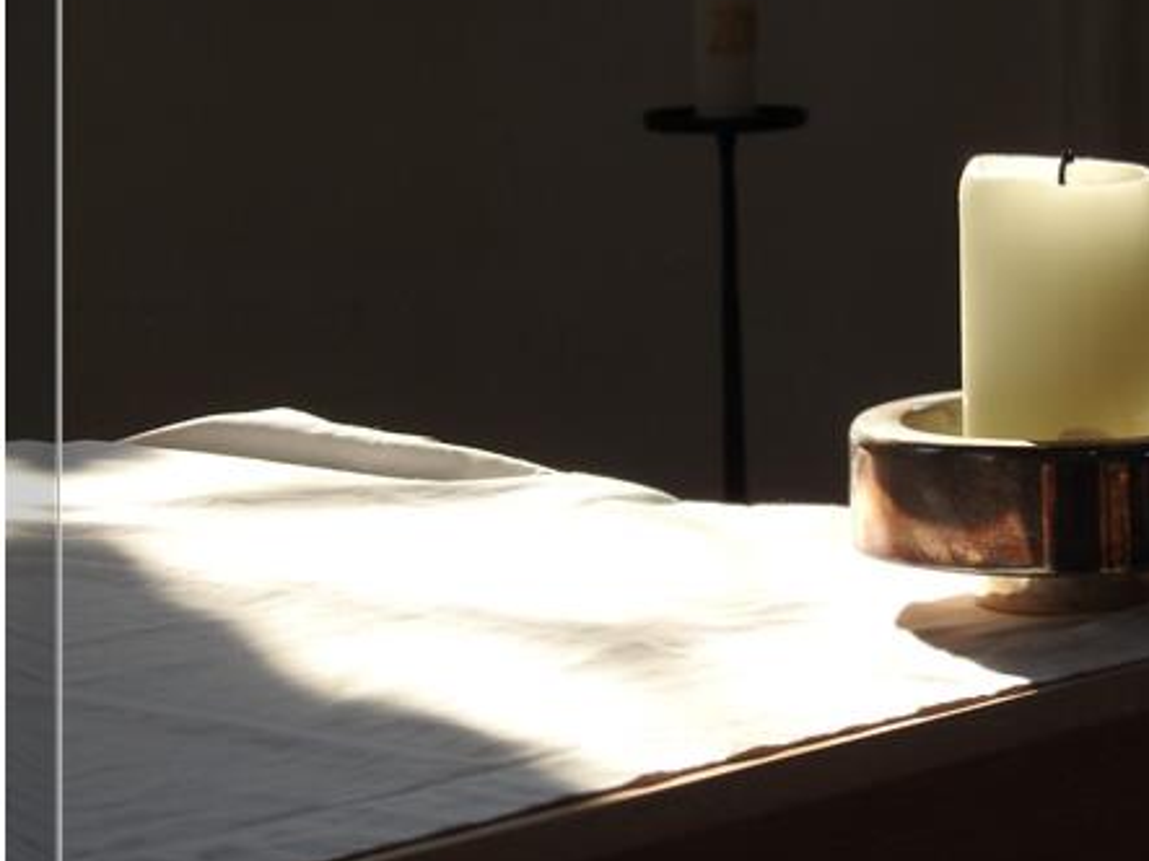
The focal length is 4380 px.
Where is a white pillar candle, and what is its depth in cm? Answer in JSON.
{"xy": [1062, 299], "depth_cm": 170.1}
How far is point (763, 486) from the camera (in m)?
1.860
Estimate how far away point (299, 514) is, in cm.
181.1
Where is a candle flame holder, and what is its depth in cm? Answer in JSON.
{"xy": [1067, 501], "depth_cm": 167.4}
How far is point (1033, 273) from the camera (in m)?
1.702
